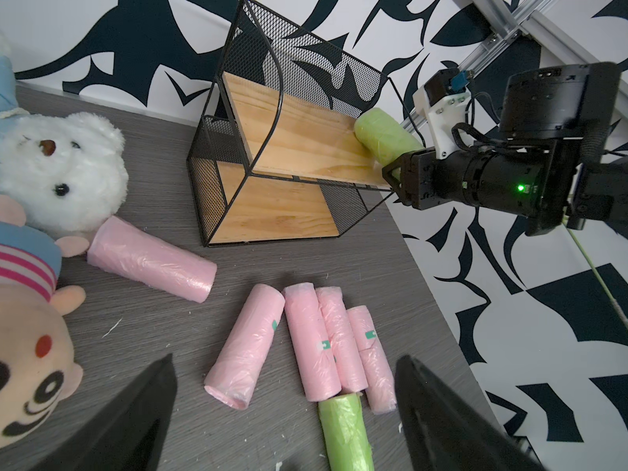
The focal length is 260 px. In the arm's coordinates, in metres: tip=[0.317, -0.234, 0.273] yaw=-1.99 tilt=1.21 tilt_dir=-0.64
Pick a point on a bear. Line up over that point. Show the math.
Bear: pixel (60, 163)
Where the gripper would land: (150, 427)
Error right in the image ~ -0.152 m
Error up in the image ~ 0.177 m
Image right, in the arm's axes = (cos(yaw), sin(yaw)) = (cos(-1.99), sin(-1.99)) = (-0.407, -0.913)
Image up, in the arm's axes = (-sin(yaw), cos(yaw)) = (0.913, -0.407)
Move = error right * image right + error up * image up = -0.152 * (-0.407, -0.913) + 0.177 * (0.913, -0.407) = (0.223, 0.067) m
Target = tip + move = (0.317, -0.234) + (0.223, 0.067) = (0.540, -0.167) m
Length of the move = sqrt(0.223**2 + 0.067**2) = 0.233 m
Lined up to begin with (within 0.02 m)? 0.233 >= 0.02, so no
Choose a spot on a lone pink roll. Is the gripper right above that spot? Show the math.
Lone pink roll: pixel (151, 259)
Where the gripper would land: (150, 427)
Error right in the image ~ -0.051 m
Error up in the image ~ 0.143 m
Image right, in the arm's axes = (cos(yaw), sin(yaw)) = (cos(-1.99), sin(-1.99)) = (-0.407, -0.913)
Image up, in the arm's axes = (-sin(yaw), cos(yaw)) = (0.913, -0.407)
Move = error right * image right + error up * image up = -0.051 * (-0.407, -0.913) + 0.143 * (0.913, -0.407) = (0.151, -0.012) m
Target = tip + move = (0.317, -0.234) + (0.151, -0.012) = (0.468, -0.246) m
Length of the move = sqrt(0.151**2 + (-0.012)**2) = 0.151 m
Lined up (within 0.02 m)? 0.151 >= 0.02, so no
